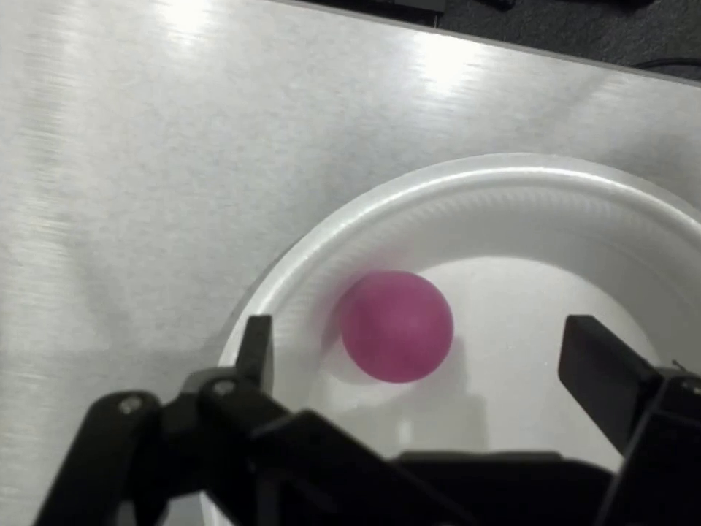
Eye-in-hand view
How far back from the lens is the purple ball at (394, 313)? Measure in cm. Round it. 18 cm.
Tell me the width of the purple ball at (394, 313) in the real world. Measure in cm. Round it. 4 cm.
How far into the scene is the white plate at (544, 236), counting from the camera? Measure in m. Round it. 0.20 m.
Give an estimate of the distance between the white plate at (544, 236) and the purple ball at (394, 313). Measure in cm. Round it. 7 cm.
